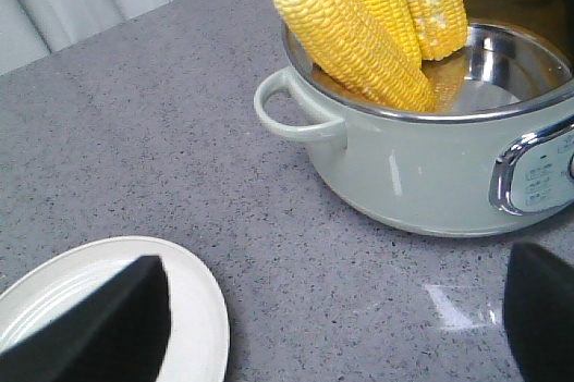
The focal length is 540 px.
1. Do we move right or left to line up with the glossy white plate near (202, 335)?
left
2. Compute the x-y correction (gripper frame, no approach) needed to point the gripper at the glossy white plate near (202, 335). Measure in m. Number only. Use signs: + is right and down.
(-0.087, 0.177)
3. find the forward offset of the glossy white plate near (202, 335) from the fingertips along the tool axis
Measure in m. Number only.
0.193
